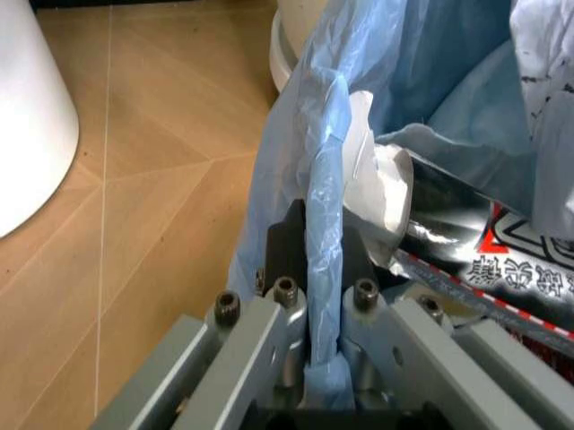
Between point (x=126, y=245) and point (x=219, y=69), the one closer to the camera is point (x=126, y=245).
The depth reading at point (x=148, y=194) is 0.534 m.
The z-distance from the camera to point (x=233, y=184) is 0.566 m.
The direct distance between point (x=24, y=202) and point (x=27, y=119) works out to 0.102 m.
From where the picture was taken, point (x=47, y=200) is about 0.505 m away.
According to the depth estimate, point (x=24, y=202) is 0.463 m from the camera.
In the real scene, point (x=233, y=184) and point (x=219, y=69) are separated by 0.260 m, point to point.
